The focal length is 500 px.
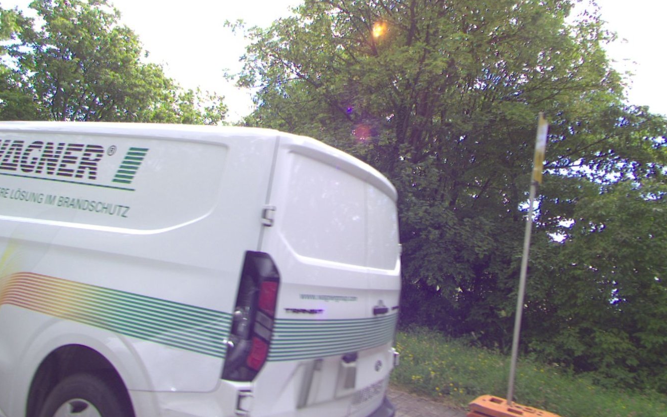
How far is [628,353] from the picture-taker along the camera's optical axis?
8.72 meters

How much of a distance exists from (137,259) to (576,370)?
8.65m

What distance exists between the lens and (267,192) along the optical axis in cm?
215

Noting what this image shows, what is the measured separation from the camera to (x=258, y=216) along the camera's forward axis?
2.13 meters

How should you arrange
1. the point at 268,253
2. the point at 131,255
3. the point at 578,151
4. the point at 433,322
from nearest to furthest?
1. the point at 268,253
2. the point at 131,255
3. the point at 433,322
4. the point at 578,151

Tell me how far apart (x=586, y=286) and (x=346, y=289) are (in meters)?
7.36

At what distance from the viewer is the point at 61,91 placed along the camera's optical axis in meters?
27.4

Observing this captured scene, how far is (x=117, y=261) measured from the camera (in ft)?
7.47

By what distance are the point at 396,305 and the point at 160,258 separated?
5.35ft

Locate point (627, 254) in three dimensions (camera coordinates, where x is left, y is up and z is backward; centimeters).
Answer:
(-469, -72, -802)

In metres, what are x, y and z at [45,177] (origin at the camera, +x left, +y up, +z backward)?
(1.62, 0.17, -2.77)

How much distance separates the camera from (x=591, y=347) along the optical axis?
9098 millimetres

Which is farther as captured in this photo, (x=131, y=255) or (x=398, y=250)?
(x=398, y=250)

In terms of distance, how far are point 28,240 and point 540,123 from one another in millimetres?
4265

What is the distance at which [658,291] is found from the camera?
334 inches

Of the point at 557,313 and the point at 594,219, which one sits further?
the point at 557,313

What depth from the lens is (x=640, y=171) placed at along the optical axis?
46.3 feet

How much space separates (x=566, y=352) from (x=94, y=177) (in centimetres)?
843

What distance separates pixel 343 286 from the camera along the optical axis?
244 cm

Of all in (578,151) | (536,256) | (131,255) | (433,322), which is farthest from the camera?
(578,151)

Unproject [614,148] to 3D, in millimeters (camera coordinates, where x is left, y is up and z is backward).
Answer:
(-7352, 1483, -13275)

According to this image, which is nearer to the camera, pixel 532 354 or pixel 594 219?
pixel 594 219

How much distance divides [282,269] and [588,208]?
8.15 metres
